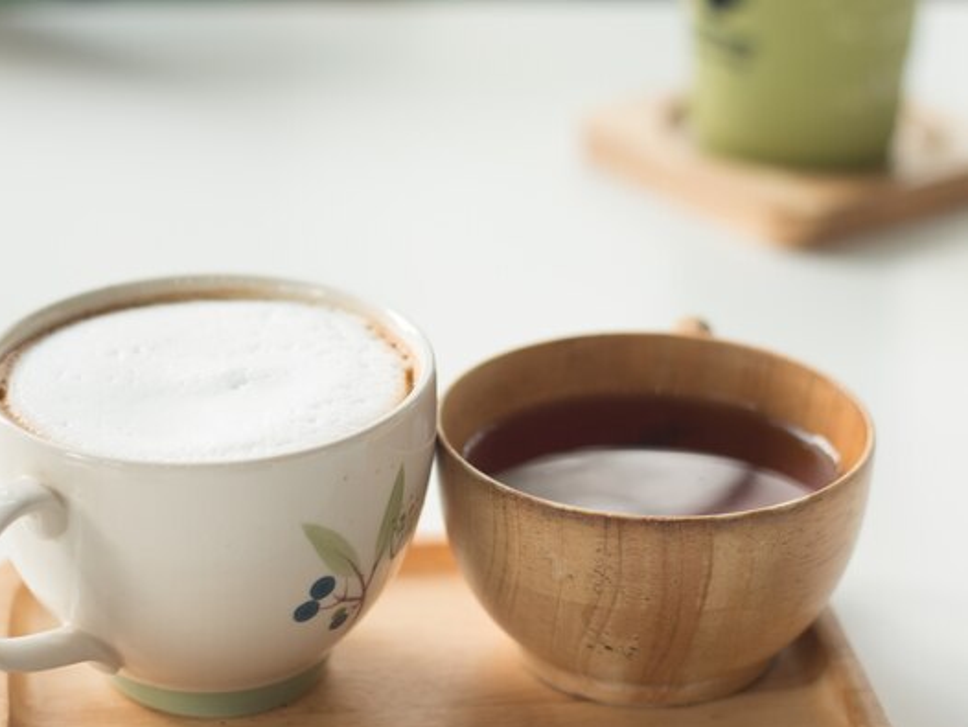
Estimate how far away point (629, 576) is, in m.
0.591
